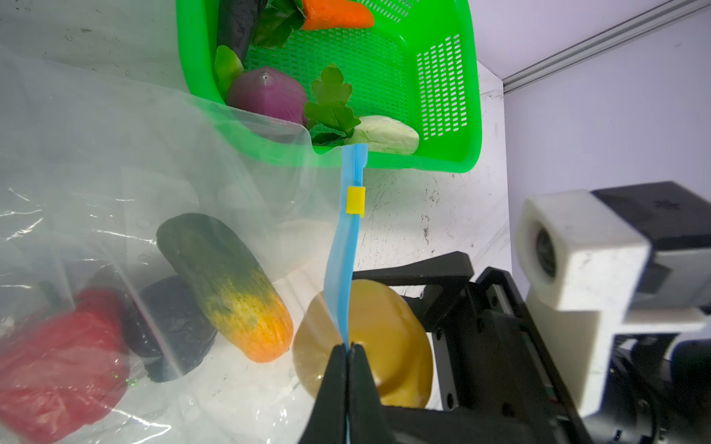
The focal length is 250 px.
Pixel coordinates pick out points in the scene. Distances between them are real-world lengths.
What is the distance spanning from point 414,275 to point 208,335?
17.5 centimetres

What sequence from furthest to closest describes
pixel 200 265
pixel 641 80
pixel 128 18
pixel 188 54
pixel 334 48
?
pixel 641 80 > pixel 334 48 > pixel 128 18 > pixel 200 265 > pixel 188 54

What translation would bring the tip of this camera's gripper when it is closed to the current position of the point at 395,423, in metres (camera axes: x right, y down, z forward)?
(0.019, 0.026, 0.006)

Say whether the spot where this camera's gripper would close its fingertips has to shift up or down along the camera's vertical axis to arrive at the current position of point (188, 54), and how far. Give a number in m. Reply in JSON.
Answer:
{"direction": "up", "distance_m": 0.146}

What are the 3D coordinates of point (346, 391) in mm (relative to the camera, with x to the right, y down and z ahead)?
(-1, 48, 74)

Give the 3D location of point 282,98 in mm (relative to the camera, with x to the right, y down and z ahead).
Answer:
(-58, -97, 217)

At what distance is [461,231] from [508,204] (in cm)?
24.2

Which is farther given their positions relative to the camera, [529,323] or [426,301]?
[426,301]

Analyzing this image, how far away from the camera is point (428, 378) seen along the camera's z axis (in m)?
0.126

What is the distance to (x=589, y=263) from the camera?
0.239 ft

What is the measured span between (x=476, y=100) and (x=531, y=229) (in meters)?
0.339

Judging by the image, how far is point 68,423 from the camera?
0.149m

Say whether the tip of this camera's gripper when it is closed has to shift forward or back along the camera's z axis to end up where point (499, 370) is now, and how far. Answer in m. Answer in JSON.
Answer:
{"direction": "forward", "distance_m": 0.027}

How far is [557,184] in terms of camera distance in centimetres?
61.1

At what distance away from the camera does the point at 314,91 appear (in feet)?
0.744

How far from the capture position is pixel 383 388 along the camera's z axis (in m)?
0.112

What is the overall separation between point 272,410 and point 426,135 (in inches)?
16.00

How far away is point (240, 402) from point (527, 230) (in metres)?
0.284

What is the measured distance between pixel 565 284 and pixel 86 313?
10.22 inches

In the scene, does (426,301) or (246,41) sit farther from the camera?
(246,41)

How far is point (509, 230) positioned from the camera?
643 millimetres

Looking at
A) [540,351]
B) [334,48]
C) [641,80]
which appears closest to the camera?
[540,351]

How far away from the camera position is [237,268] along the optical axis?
0.197 metres

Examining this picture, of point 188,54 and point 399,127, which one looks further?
point 399,127

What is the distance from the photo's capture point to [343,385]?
0.243 ft

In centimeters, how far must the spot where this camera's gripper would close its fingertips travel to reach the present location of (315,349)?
3.3

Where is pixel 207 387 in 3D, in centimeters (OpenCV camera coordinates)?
(-13.0, 14.6, 23.0)
